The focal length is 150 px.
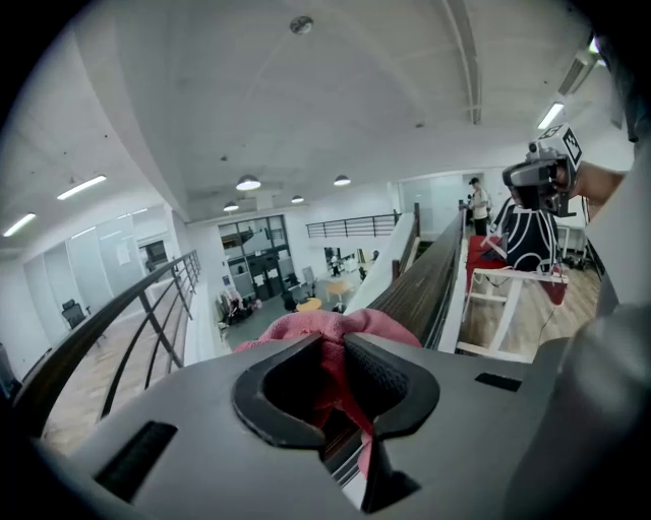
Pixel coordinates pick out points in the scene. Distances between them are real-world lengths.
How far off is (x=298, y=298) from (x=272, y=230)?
4106mm

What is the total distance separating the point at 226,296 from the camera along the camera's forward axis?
629.5cm

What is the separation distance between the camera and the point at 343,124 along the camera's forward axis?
3.312 meters

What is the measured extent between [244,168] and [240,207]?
8.538 ft

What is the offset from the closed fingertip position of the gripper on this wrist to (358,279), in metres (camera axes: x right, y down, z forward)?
(1.624, 1.202, 9.071)

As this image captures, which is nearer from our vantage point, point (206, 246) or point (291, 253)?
point (206, 246)

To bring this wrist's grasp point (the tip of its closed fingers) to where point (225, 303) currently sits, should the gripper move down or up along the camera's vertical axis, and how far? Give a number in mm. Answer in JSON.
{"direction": "down", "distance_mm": 2000}

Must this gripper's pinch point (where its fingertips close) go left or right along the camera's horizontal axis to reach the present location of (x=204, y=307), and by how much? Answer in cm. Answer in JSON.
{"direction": "left", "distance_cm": 220.2}

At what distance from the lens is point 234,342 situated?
5.041 meters

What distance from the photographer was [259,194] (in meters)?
5.648

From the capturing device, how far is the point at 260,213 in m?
7.453

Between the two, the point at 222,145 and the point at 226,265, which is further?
the point at 226,265

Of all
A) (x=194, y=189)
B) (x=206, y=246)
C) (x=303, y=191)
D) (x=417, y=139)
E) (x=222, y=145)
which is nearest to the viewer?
(x=222, y=145)

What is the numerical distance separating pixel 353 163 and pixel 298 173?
2.334 meters

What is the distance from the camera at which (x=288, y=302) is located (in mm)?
6449

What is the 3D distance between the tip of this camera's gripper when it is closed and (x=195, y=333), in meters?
2.385

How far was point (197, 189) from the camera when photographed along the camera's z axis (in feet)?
14.587

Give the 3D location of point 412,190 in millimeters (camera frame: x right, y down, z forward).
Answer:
(3565, -3043, 6027)

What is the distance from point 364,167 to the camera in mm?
5169

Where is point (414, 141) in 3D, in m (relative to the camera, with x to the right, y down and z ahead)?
(2.452, -3.491, 3.582)

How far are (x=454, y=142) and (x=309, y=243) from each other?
8.501 m

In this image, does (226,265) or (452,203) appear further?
(226,265)

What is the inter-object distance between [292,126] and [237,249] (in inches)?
243.87

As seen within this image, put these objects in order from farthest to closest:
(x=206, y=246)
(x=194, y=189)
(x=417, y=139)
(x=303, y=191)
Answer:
(x=303, y=191), (x=206, y=246), (x=194, y=189), (x=417, y=139)

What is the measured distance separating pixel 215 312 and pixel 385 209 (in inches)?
349.14

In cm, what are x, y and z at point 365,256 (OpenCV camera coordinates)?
(237.3, -18.7, 1056.7)

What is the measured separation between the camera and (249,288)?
758.8 centimetres
